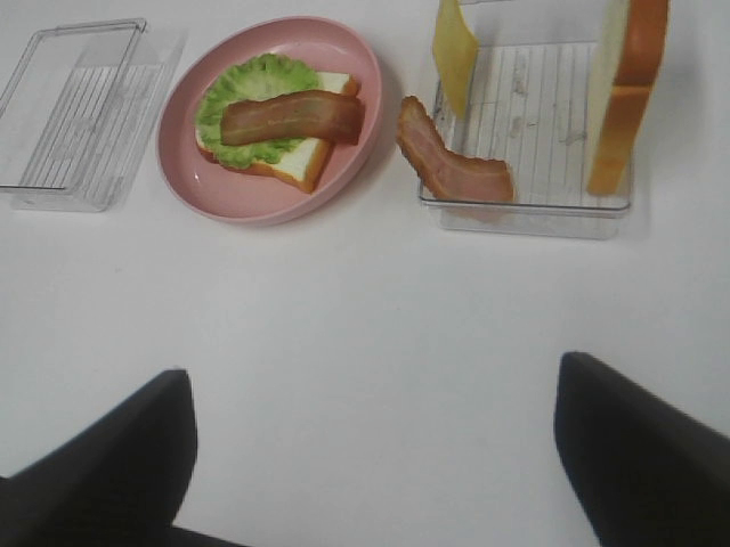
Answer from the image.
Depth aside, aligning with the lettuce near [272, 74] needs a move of 72 mm left and 39 mm up.
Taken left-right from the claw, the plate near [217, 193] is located 118 mm left.
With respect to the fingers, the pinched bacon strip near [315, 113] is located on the left.
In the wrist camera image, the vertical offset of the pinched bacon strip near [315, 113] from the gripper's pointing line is 13 mm up.
